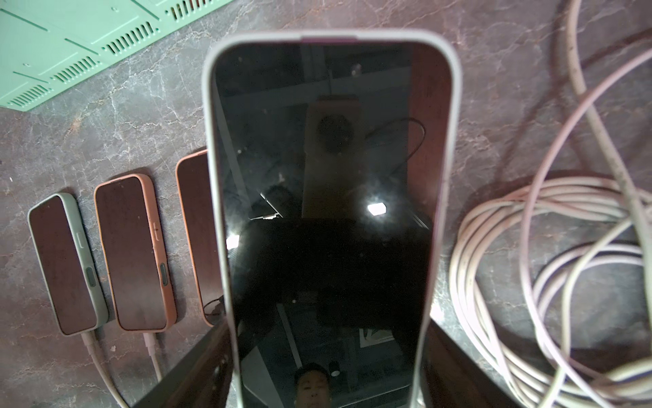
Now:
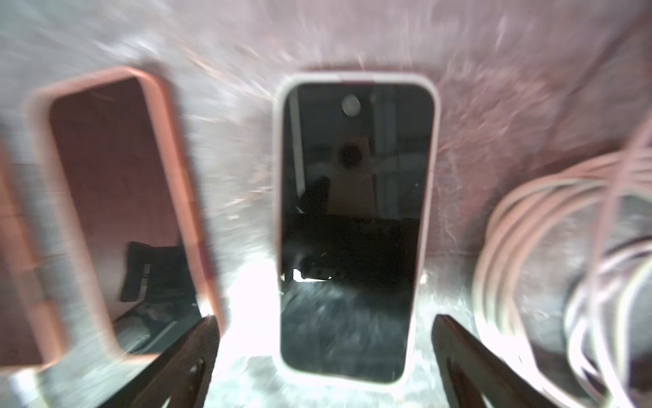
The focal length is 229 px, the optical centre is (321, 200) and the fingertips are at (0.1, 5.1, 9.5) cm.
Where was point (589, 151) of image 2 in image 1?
[525, 181]
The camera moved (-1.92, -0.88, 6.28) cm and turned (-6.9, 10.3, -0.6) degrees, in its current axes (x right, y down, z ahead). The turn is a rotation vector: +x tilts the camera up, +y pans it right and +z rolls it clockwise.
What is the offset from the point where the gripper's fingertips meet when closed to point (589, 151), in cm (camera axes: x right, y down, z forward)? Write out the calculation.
Same point in image 1: (525, 181)
Lens distortion: small
Without the rotation = (525, 181) rotated by (6.9, -10.3, 0.6) degrees = (463, 159)
Parallax in x = 463 − 589 = -126 px
Pixels from centre = 463 − 321 = 142 px
Depth = (focal length × move right − pixels from centre × move ahead) / parallax = (229 × (-1.92) − 142 × 6.28) / (-126) = (-439.68 − 891.76) / (-126) = -1331.44 / (-126) = 10.6 cm
Right of the camera ≈ 12.5 cm
Down from the camera ≈ -2.1 cm
Offset = (right, down, depth) − fingertips = (12.5, -2.1, 10.6) − (0.1, 5.1, 9.5) = (12.4, -7.2, 1.1) cm
Would the fingertips close on that exact spot? no
